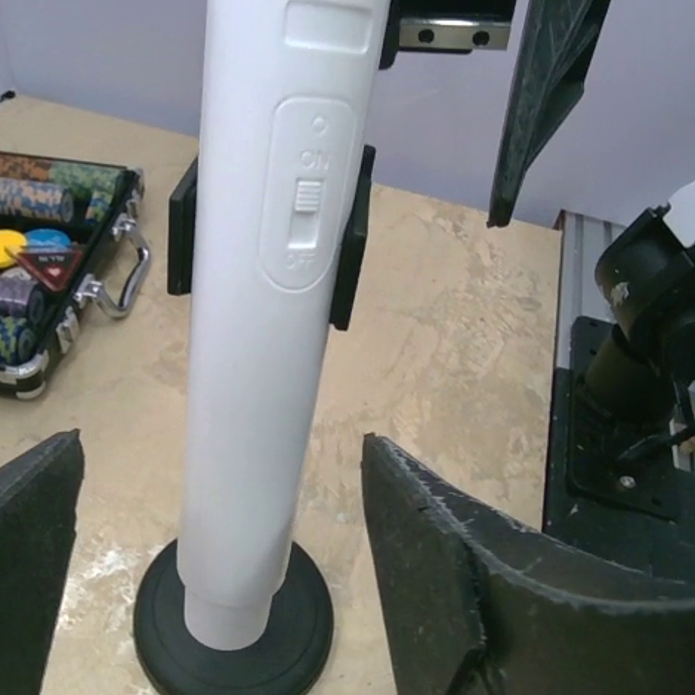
Compute the lateral displacement of the round-base stand @ column 274, row 666 from the center of the fingertips. Roughly is fine.
Answer: 18 millimetres to the right.
Looking down the gripper's axis, how far ahead of the tips is the round-base stand @ column 274, row 666? Roughly is fine.
Answer: Approximately 13 millimetres.
